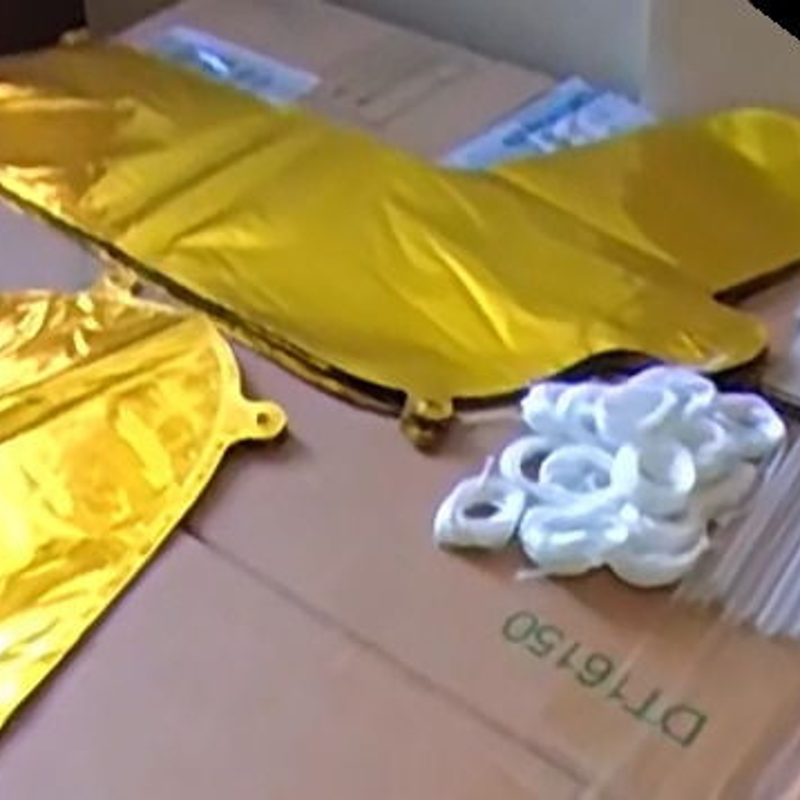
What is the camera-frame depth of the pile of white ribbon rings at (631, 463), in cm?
44.9
